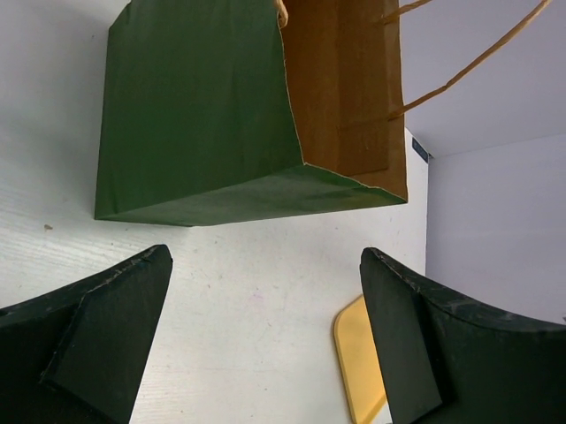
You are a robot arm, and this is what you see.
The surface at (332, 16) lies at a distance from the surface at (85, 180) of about 27.3cm.
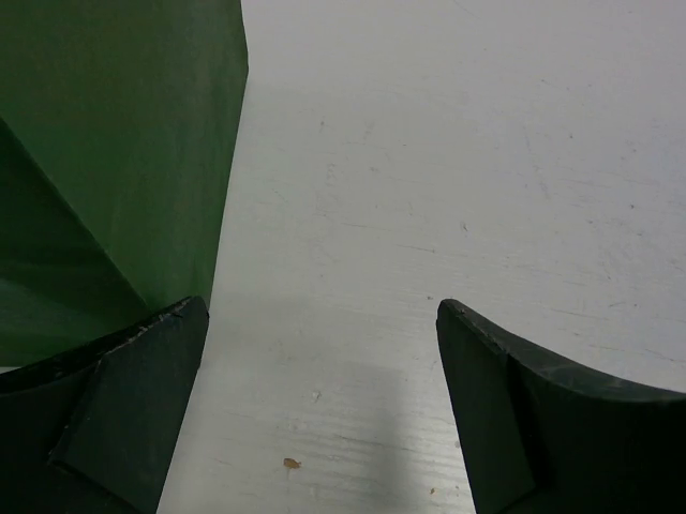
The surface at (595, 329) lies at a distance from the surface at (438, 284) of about 8.2cm.
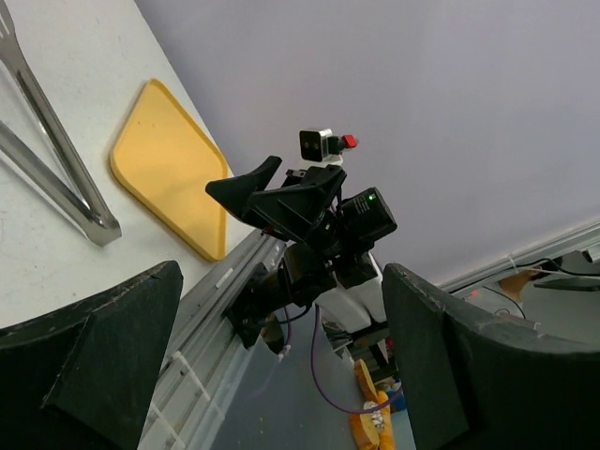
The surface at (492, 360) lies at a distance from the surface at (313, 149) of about 43.9cm.
